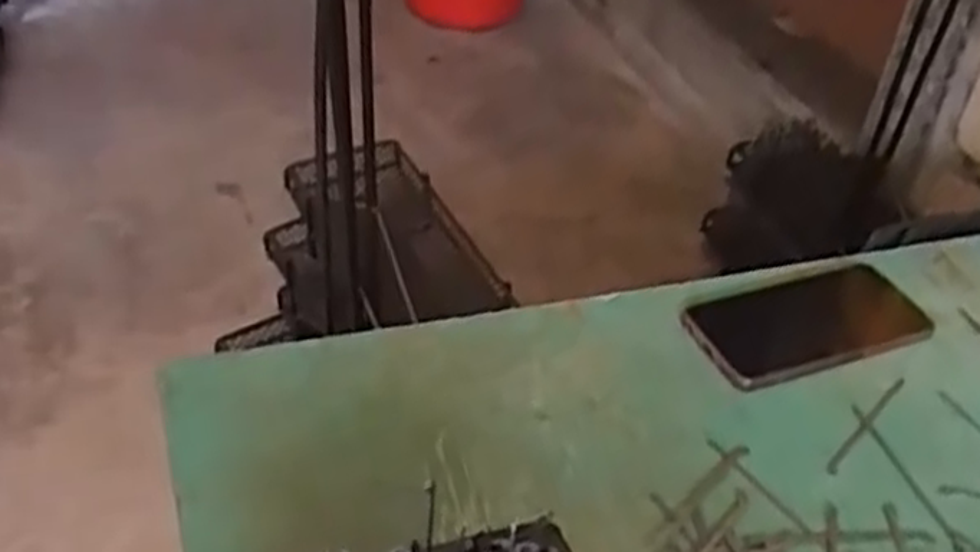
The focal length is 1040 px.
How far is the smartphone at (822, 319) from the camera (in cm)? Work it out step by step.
Opposite edges: (705, 352), (910, 300)
Actual span across the view ≈ 14.1 cm
Span in pixels = √((910 − 705)² + (352 − 300)²) = 211 px
Depth = focal length × actual span / span in pixels = 1040 × 14.1 / 211 = 69.5 cm
